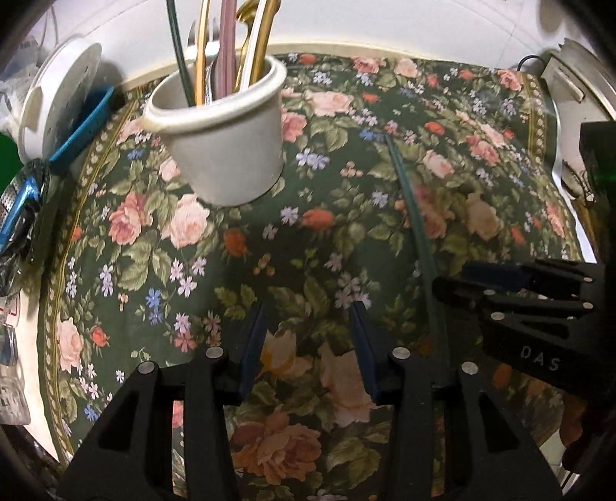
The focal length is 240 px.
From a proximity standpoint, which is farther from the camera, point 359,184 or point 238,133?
point 359,184

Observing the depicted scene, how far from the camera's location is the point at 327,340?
0.142 meters

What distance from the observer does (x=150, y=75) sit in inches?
9.24

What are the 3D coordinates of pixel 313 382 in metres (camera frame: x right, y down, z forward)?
(0.003, 0.084, 0.131)

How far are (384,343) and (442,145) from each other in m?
0.239

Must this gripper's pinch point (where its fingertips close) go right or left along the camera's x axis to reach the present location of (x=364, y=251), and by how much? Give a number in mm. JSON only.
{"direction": "right", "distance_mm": 41}

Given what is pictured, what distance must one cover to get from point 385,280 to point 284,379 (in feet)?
0.312

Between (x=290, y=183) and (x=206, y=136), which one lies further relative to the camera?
(x=290, y=183)

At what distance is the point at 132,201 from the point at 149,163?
1.88 inches

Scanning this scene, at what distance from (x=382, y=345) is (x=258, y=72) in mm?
169

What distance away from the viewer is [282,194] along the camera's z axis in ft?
0.602

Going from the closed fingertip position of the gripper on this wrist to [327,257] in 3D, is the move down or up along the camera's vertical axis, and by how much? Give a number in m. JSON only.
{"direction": "up", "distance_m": 0.029}

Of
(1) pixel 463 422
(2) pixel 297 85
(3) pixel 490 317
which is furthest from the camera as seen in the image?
(2) pixel 297 85

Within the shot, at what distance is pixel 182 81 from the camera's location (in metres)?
0.119

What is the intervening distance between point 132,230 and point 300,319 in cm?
16.3

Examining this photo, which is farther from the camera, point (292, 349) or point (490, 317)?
point (292, 349)

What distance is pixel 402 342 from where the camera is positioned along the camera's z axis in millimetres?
142

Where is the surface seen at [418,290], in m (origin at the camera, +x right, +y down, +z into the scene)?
(0.080, 0.030, 0.157)

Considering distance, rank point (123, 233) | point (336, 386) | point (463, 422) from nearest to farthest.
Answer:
point (463, 422)
point (336, 386)
point (123, 233)

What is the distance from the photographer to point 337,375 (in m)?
0.134

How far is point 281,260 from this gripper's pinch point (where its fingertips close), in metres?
0.045

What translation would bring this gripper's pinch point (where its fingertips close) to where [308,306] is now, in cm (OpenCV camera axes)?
(0.0, 0.3, 2.0)

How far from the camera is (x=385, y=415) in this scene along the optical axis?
123 mm

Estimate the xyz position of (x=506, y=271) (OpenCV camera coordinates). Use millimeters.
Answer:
(138, 16, 123)

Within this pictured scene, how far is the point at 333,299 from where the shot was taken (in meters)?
0.153

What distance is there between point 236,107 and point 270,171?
0.071 meters

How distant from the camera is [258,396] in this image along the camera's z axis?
126 millimetres
